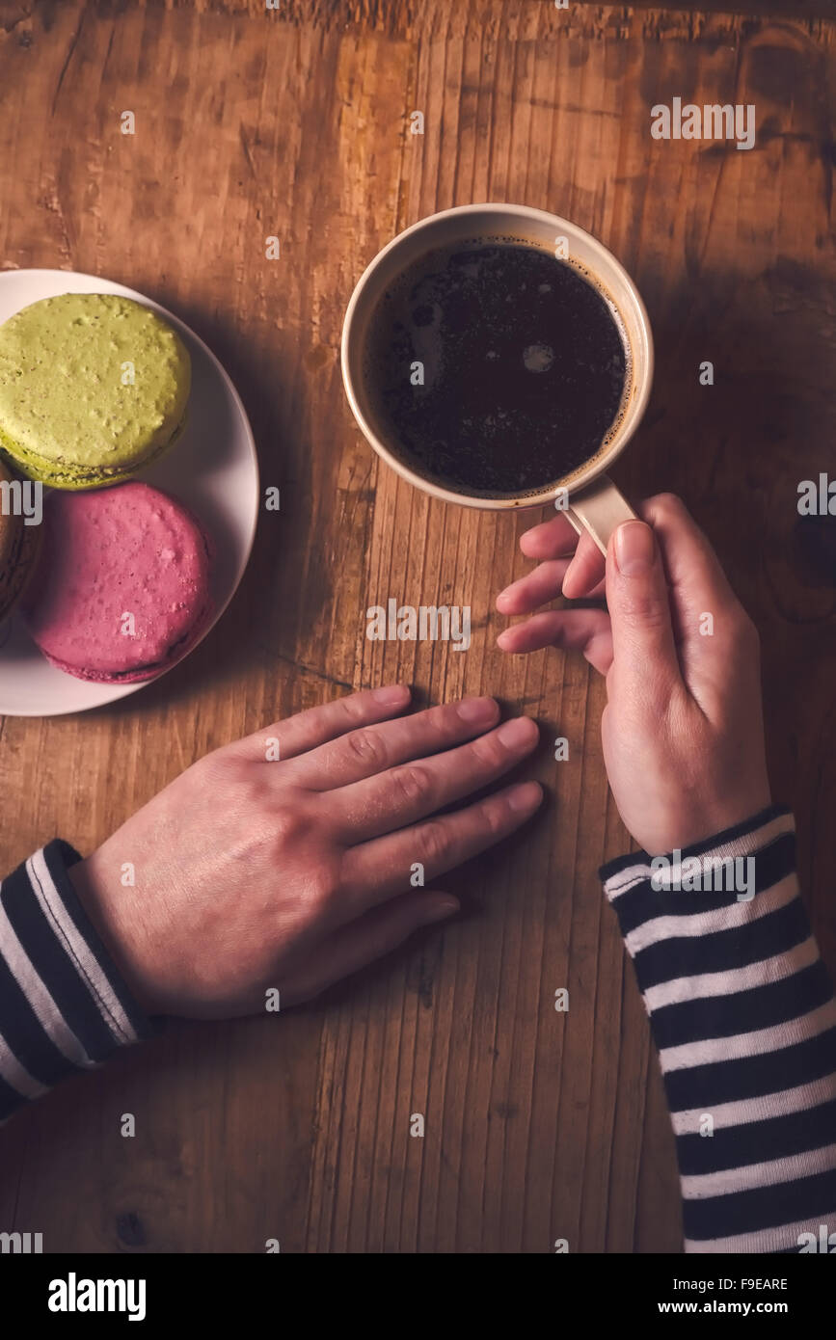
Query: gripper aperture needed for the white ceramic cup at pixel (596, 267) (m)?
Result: I'd say 0.087 m.
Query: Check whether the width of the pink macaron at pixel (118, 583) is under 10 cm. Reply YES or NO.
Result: YES
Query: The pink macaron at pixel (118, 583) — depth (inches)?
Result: I'd estimate 16.5 in.
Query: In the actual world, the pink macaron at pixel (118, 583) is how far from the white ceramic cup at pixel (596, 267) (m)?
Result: Around 0.171 m, point to point.
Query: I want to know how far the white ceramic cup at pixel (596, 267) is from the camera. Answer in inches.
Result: It's about 15.6 in away.
